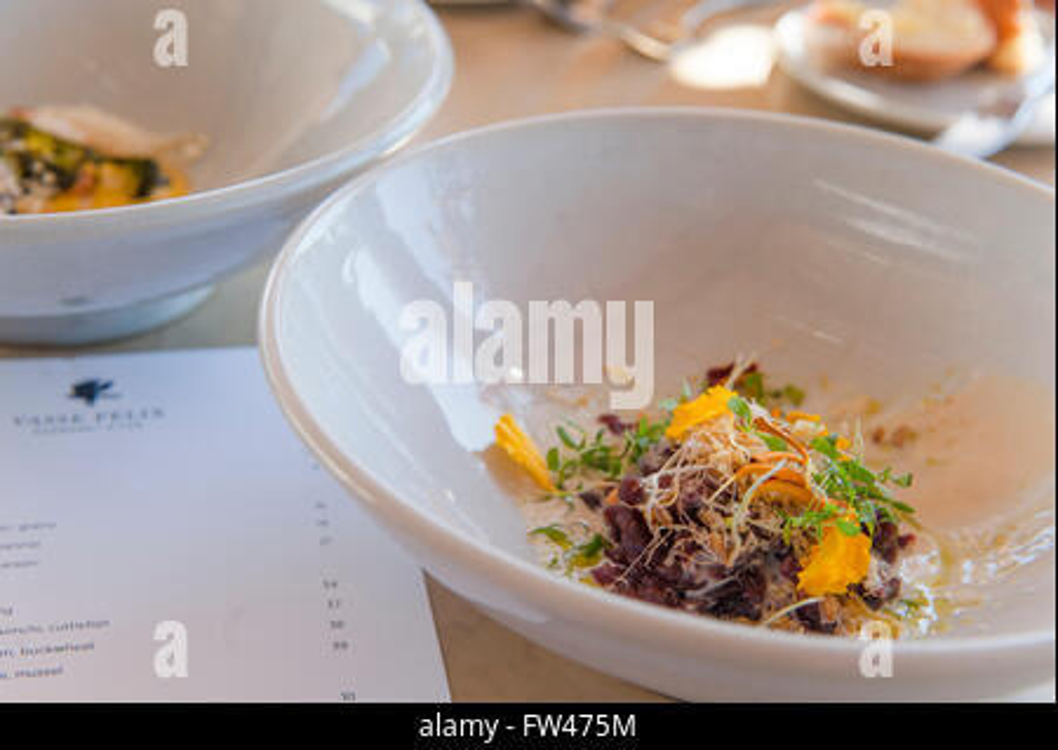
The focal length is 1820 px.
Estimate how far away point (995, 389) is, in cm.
60.9
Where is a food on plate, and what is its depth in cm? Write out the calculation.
Pixel: (722, 506)
Edge pixels: (497, 440), (911, 544)
Span in pixels = √((911 − 497)² + (544 − 440)²) = 427 px
Real span ≈ 12.0 cm
Distance = focal length × real span / span in pixels = 1820 × 12.0 / 427 = 51.1 cm
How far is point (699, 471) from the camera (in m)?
0.518
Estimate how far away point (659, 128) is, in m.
0.634
